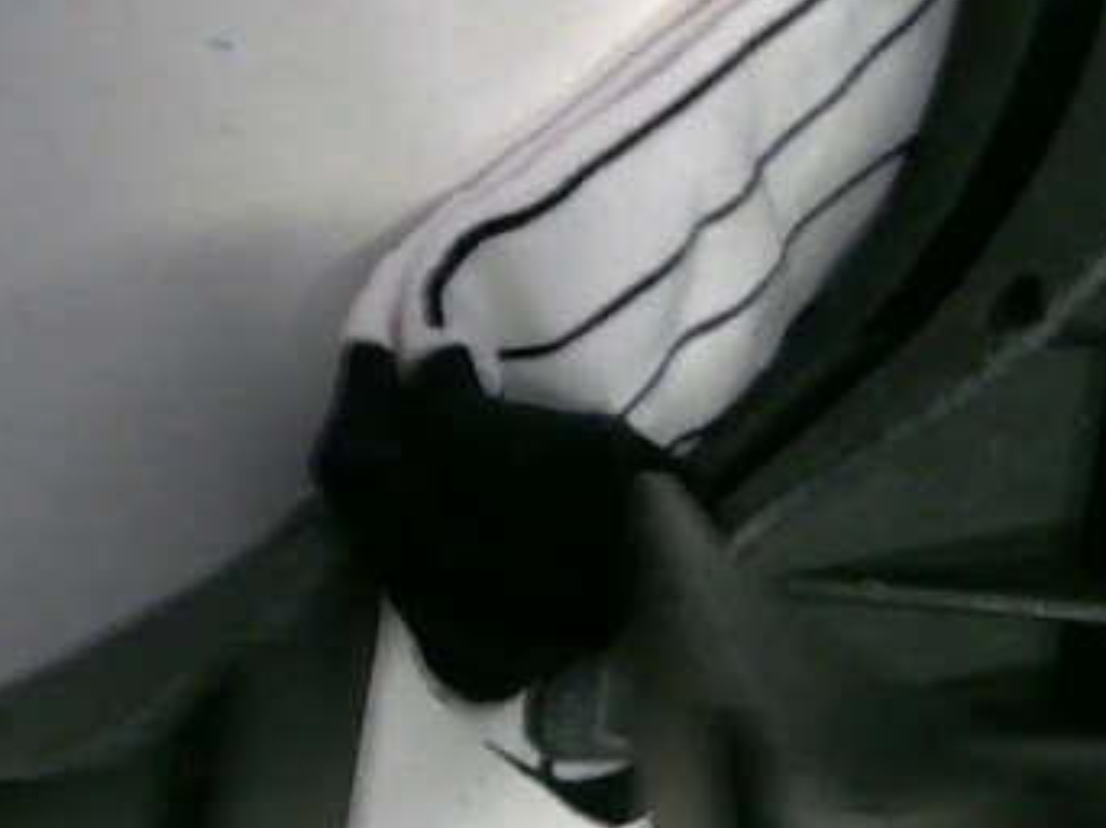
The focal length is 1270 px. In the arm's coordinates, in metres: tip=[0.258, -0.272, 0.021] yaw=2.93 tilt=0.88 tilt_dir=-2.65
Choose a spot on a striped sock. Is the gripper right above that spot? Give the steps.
Striped sock: at (751, 179)
Going straight down, the gripper lands at: (501, 495)
Offset right in the image ≈ 0.048 m
Offset up in the image ≈ 0.030 m
Image right, in the arm's axes = (cos(yaw), sin(yaw)) = (cos(2.93), sin(2.93)) = (-0.978, 0.210)
Image up, in the arm's axes = (-sin(yaw), cos(yaw)) = (-0.210, -0.978)
Move = offset right × image right + offset up × image up = 0.048 × (-0.978, 0.210) + 0.030 × (-0.210, -0.978) = (-0.053, -0.019) m
Target = tip + move = (0.258, -0.272) + (-0.053, -0.019) = (0.205, -0.291) m
Length of the move = √((-0.053)² + (-0.019)²) = 0.056 m
Lined up (within 0.02 m)? 0.056 ≥ 0.02, so no
